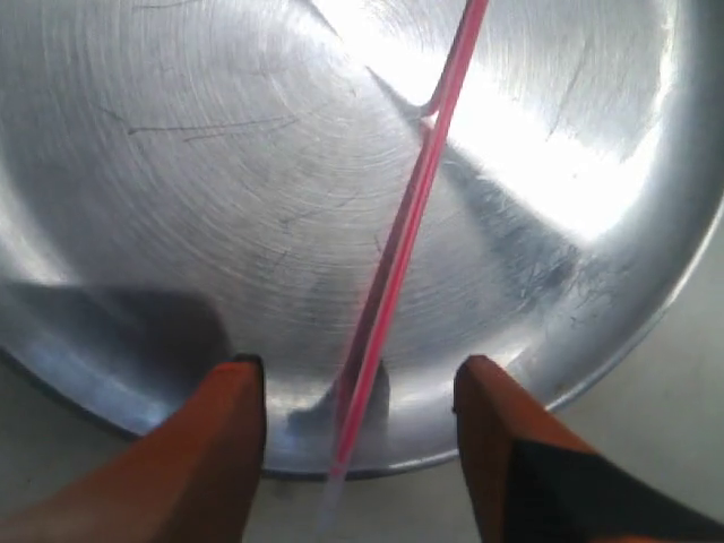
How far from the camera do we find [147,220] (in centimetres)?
16.2

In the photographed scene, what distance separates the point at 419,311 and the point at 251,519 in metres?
0.085

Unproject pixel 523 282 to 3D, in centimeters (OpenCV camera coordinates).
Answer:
(5.5, 1.2, 18.7)

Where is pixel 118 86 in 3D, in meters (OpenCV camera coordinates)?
(-0.067, -0.044, 0.157)

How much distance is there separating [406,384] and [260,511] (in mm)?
62

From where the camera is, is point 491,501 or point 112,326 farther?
point 112,326

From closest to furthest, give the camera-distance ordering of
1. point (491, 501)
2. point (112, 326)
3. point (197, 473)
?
1. point (197, 473)
2. point (491, 501)
3. point (112, 326)

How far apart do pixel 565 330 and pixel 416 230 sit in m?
0.061

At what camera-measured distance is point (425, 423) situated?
18.0cm

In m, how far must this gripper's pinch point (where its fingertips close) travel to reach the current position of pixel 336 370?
0.060

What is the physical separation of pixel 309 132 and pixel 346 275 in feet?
0.149

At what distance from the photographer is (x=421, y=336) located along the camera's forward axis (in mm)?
183

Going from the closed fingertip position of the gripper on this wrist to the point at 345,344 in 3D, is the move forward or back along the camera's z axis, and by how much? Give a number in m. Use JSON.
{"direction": "forward", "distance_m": 0.059}

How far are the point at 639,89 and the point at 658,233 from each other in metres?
0.048

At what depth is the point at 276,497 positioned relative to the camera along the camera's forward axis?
179 millimetres

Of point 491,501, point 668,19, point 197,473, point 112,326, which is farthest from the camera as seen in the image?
point 668,19

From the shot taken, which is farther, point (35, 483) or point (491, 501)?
point (35, 483)

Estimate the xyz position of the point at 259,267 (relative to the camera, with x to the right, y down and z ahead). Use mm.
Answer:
(-31, 7, 170)

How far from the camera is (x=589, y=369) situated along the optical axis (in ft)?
0.600

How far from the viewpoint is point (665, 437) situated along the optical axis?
0.205m

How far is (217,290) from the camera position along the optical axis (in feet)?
0.552

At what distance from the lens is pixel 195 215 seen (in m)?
0.165

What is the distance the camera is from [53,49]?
0.151 m

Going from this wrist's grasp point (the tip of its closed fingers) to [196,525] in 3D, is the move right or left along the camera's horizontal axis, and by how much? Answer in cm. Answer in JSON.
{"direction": "left", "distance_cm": 2.4}

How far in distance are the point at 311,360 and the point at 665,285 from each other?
11.8 centimetres

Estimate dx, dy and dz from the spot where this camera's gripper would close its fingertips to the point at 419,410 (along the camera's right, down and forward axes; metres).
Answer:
(0.017, 0.021, 0.061)

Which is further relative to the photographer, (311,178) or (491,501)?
(311,178)
